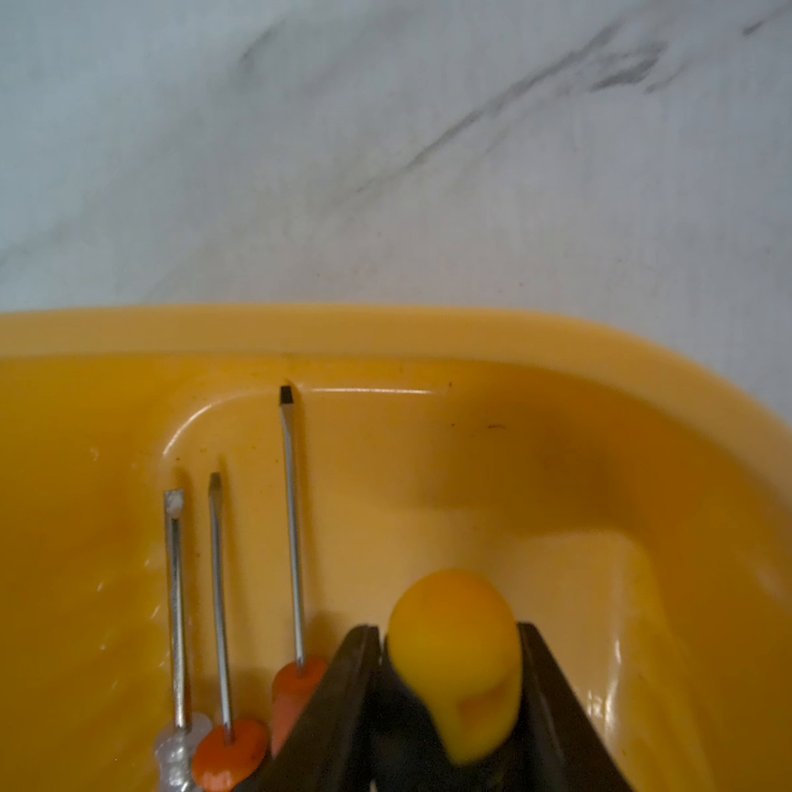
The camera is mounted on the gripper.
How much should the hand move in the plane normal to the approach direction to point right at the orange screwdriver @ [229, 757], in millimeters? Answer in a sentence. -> The in-plane displacement from the gripper axis to the orange screwdriver @ [229, 757] amounts to 61 mm to the left and 52 mm down.
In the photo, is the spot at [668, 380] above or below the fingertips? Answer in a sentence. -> In the photo, the spot at [668, 380] is above the fingertips.
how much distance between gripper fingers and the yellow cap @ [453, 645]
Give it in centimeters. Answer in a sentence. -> The gap from the gripper tips to the yellow cap @ [453, 645] is around 2.9 cm.
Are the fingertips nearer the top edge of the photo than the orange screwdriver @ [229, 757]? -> Yes.
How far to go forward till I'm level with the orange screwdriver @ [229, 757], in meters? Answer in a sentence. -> Depth-wise, along the approach, the orange screwdriver @ [229, 757] lies in front of the fingers by 0.006 m.
